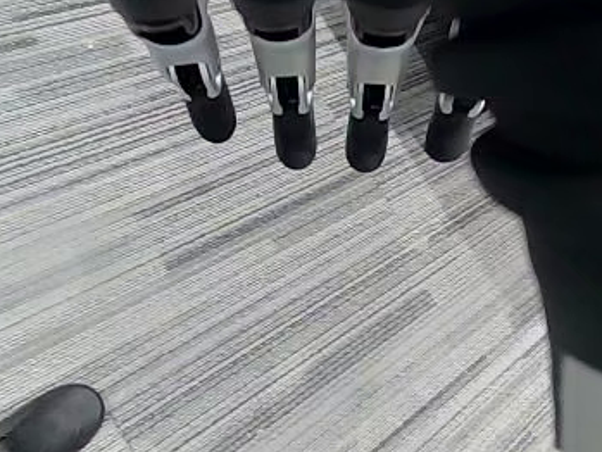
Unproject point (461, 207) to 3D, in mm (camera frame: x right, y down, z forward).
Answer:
(236, -26, 772)

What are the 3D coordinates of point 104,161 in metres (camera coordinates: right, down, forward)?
(-0.219, -0.071, 0.628)

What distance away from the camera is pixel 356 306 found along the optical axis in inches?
26.13

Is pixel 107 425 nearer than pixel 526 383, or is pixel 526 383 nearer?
pixel 107 425

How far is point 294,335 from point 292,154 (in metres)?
0.462

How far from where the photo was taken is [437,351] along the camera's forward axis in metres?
0.678

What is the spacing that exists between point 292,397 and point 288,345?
5.8cm

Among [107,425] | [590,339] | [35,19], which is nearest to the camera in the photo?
[590,339]

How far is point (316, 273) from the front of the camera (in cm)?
66.2

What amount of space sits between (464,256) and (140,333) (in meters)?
0.440

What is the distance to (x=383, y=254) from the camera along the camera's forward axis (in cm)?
70.3

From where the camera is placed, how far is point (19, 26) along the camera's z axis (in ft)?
2.141

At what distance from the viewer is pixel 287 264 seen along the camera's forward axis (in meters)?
0.655

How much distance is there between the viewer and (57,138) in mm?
621

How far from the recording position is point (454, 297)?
0.715 m

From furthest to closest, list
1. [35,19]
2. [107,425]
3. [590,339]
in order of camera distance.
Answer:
[35,19], [107,425], [590,339]

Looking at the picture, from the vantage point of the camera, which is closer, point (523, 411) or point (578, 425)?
point (578, 425)

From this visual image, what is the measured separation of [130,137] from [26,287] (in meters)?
0.202

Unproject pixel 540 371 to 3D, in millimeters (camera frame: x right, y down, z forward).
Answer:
(335, 204, 719)

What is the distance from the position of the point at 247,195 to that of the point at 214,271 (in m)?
0.106

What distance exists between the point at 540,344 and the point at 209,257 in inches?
18.76

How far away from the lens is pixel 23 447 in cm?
48.8

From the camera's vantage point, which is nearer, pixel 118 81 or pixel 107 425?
pixel 107 425
